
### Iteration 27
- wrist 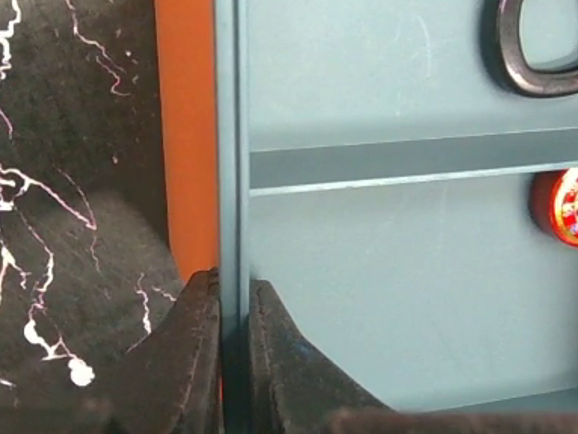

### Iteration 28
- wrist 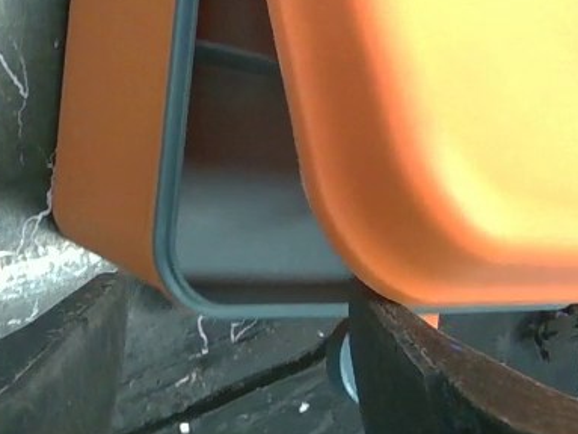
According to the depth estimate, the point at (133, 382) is 12.6 in from the camera.
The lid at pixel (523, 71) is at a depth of 5.4 in.
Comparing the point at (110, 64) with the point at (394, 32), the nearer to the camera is the point at (394, 32).
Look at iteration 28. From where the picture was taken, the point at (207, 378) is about 13.7 in away.
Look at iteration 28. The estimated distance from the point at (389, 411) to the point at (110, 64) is 6.5 in.
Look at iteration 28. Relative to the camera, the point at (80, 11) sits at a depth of 10.2 in.
